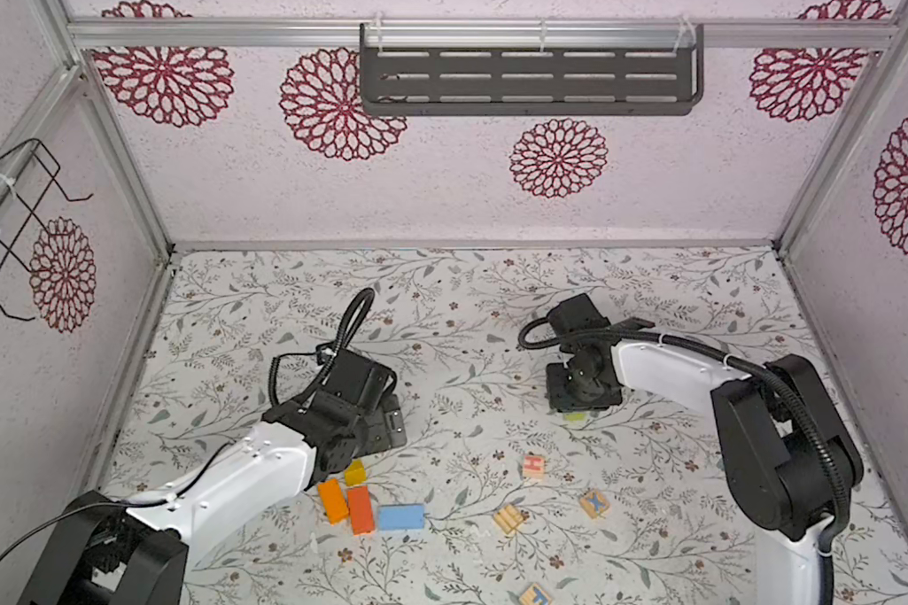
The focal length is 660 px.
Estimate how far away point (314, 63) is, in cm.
100.4
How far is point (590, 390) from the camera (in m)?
0.846
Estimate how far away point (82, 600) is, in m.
0.454
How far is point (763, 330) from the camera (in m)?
1.118
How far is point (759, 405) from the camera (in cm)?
55.0
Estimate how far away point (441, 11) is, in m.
0.947
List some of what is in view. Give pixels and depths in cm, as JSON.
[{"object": "red rectangular block", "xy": [358, 499], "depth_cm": 92.1}, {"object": "blue picture cube block", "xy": [537, 601], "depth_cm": 82.4}, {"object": "striped wooden cube block", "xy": [508, 517], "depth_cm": 89.4}]
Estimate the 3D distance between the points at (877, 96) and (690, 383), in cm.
69.7
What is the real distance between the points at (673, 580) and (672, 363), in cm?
36.7
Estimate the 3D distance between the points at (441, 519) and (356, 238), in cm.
58.7
